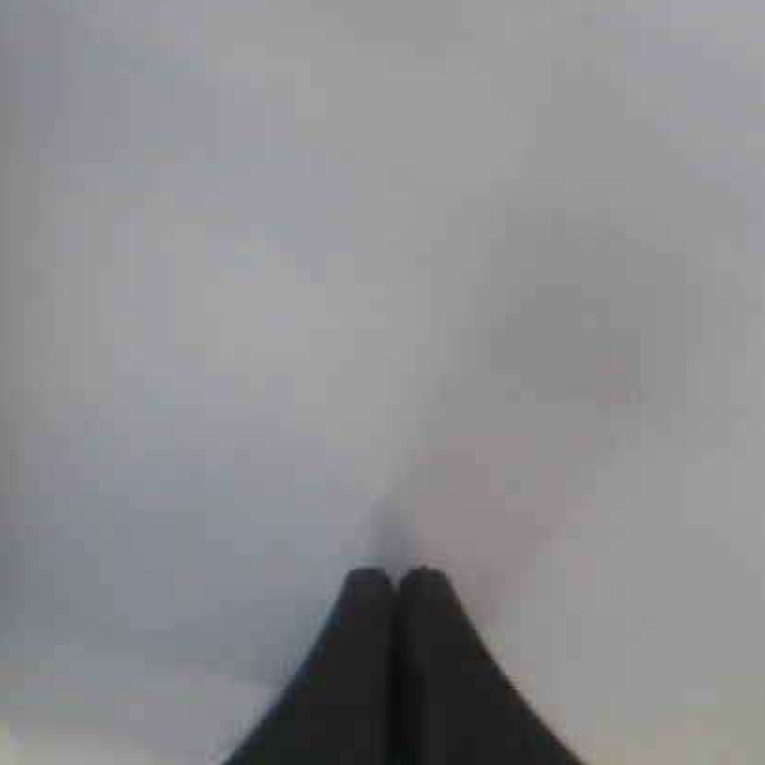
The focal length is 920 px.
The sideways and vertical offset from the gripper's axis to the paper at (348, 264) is 0.006 metres to the left and 0.045 metres up.
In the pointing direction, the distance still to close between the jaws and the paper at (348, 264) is 0.019 metres.
